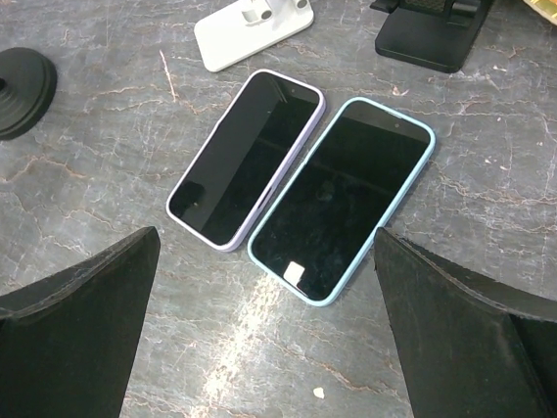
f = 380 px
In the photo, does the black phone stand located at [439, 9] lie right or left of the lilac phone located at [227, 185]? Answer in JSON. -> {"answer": "right"}
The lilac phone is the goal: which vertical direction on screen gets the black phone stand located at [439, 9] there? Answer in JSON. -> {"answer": "down"}
